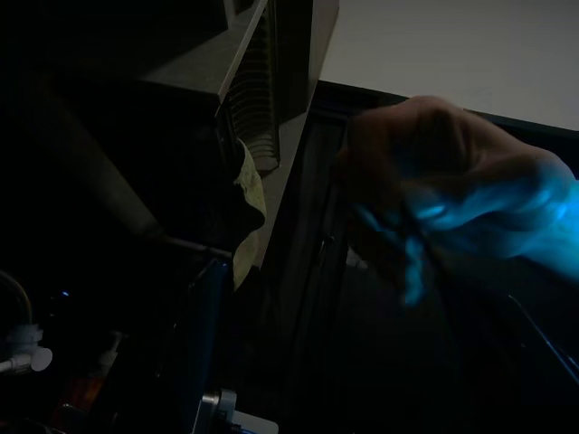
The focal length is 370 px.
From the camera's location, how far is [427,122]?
0.167 m

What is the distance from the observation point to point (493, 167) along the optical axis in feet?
0.486

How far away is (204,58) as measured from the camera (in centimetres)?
33.1

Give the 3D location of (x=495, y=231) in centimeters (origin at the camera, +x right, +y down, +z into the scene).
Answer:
(9.6, 0.8, 17.9)

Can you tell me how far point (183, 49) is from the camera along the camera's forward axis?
33.5 cm

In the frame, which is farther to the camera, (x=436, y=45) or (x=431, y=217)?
(x=436, y=45)

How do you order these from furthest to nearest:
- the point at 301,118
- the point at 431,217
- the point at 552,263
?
1. the point at 301,118
2. the point at 552,263
3. the point at 431,217

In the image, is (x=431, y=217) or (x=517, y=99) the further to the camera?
(x=517, y=99)

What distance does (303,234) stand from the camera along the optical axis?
81.9 cm

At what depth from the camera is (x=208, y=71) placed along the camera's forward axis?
0.325m

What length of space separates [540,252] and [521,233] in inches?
1.37

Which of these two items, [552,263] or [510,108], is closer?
[552,263]

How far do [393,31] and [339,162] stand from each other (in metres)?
0.927

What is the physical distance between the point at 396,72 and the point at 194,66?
70.4 centimetres

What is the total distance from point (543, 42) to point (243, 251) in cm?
90.8

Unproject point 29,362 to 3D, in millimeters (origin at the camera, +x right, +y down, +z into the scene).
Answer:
(-275, 152, 385)

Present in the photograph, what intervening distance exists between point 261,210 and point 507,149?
343 mm

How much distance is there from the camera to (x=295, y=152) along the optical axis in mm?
824

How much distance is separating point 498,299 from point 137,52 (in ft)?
1.156

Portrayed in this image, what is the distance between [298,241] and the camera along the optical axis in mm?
815

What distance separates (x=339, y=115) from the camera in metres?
0.923

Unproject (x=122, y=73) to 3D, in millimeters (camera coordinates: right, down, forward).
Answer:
(-151, -124, 326)

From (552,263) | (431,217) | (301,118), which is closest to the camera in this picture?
(431,217)
